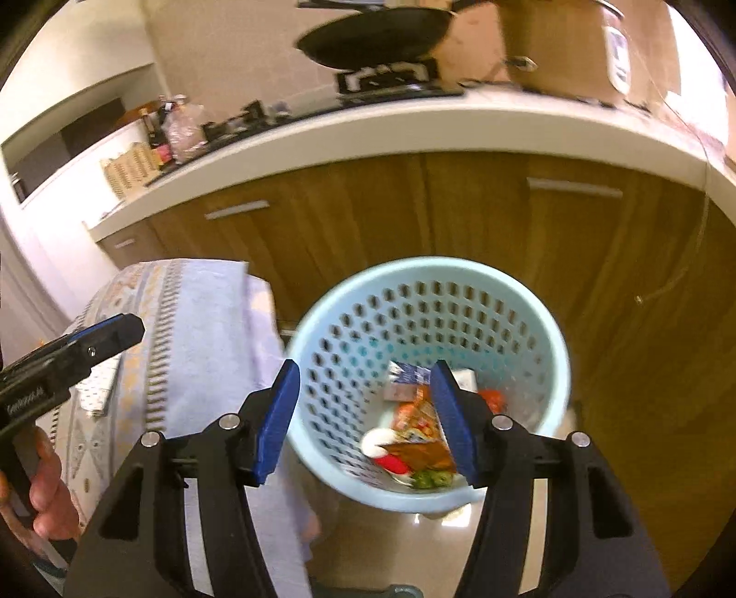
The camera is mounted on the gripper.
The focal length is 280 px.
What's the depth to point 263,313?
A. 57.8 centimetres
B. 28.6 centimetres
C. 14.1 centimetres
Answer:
B
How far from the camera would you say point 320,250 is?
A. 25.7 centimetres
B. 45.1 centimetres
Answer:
B
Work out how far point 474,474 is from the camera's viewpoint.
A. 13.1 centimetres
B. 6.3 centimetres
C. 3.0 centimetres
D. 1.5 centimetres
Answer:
B
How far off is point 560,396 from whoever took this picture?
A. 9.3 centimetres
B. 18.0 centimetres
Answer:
B
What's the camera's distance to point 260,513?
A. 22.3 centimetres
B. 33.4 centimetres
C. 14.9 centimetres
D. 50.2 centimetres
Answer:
C
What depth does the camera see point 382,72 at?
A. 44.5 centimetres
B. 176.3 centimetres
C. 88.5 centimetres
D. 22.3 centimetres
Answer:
A
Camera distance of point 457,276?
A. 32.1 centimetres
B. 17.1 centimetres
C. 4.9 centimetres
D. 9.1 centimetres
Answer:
A
